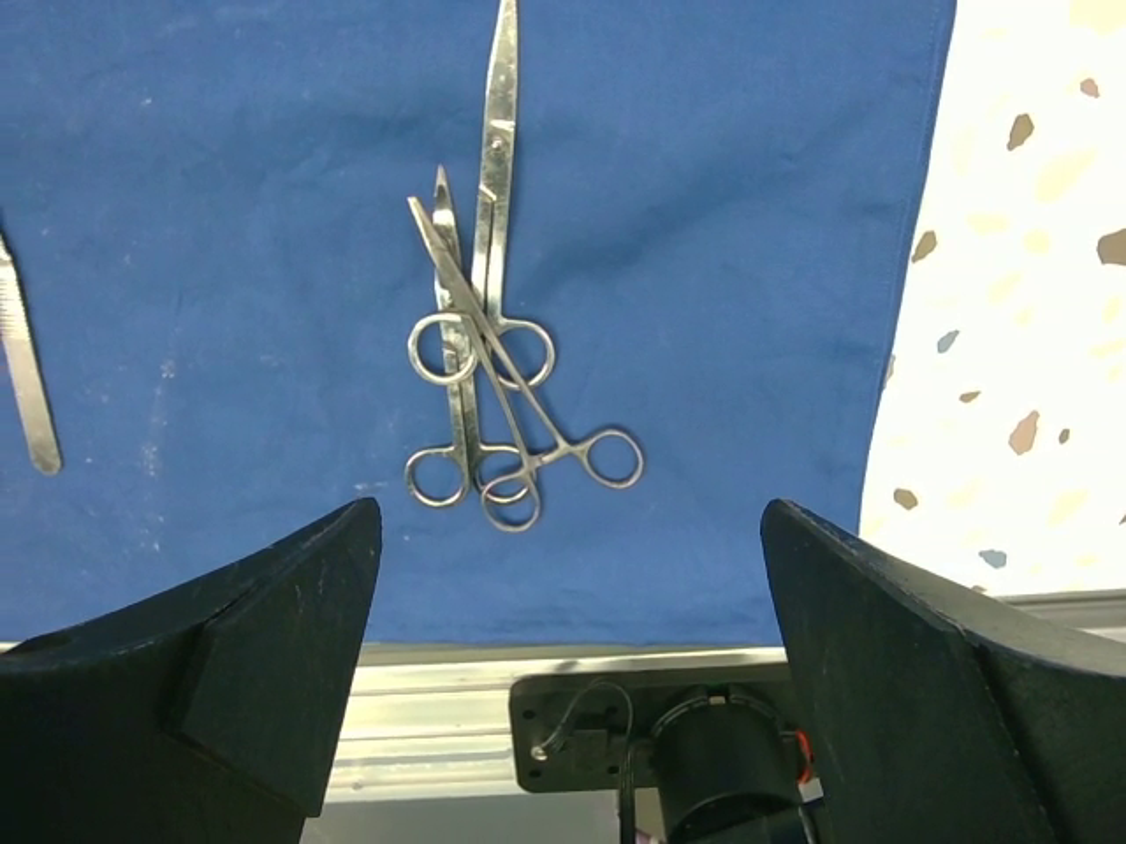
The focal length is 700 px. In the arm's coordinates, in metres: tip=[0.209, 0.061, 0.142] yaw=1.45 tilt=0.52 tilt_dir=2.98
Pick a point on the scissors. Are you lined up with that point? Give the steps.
Scissors: at (467, 312)
Where the gripper would land: (567, 360)
Gap right in the picture ≈ -0.037 m
Gap up in the picture ≈ 0.021 m
Picture right, in the arm's axes = (cos(yaw), sin(yaw)) = (cos(1.45), sin(1.45)) = (0.121, 0.993)
Picture up, in the arm's axes = (-sin(yaw), cos(yaw)) = (-0.993, 0.121)
Move = gap right · picture right + gap up · picture up = -0.037 · (0.121, 0.993) + 0.021 · (-0.993, 0.121) = (-0.025, -0.034) m
New position = tip + move = (0.209, 0.061) + (-0.025, -0.034) = (0.184, 0.027) m
Distance to move = √((-0.025)² + (-0.034)²) = 0.042 m
Lined up (within 0.02 m)? 0.042 ≥ 0.02, so no
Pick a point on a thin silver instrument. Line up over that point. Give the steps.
Thin silver instrument: at (32, 405)
Where the gripper would land: (567, 360)
Gap right in the picture ≈ -0.212 m
Gap up in the picture ≈ -0.015 m
Picture right, in the arm's axes = (cos(yaw), sin(yaw)) = (cos(1.45), sin(1.45)) = (0.121, 0.993)
Picture up, in the arm's axes = (-sin(yaw), cos(yaw)) = (-0.993, 0.121)
Move = gap right · picture right + gap up · picture up = -0.212 · (0.121, 0.993) + (-0.015) · (-0.993, 0.121) = (-0.011, -0.212) m
New position = tip + move = (0.209, 0.061) + (-0.011, -0.212) = (0.198, -0.151) m
Distance to move = √((-0.011)² + (-0.212)²) = 0.212 m
Lined up already (within 0.02 m)? 0.212 ≥ 0.02, so no
